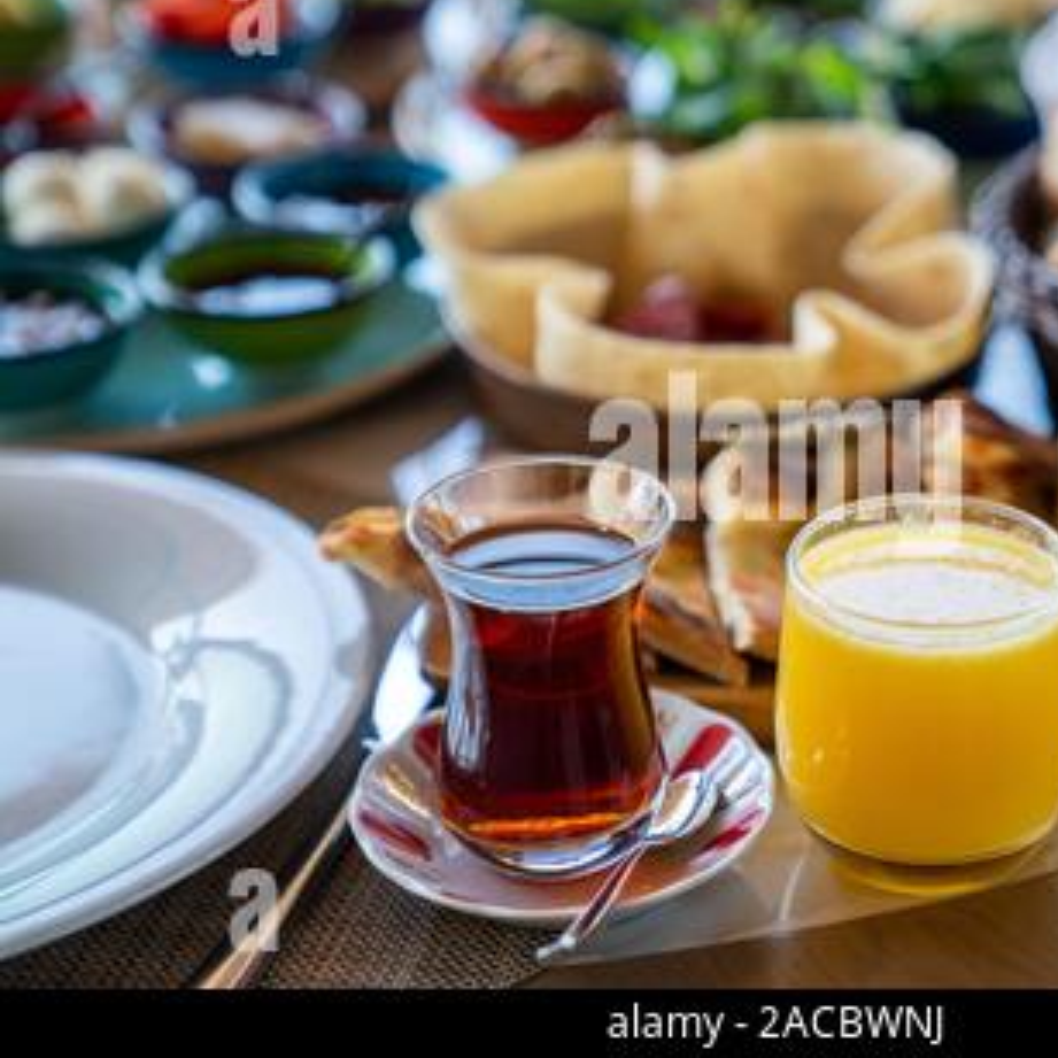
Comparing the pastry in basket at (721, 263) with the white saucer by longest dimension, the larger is the pastry in basket.
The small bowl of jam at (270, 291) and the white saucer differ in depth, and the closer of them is the white saucer.
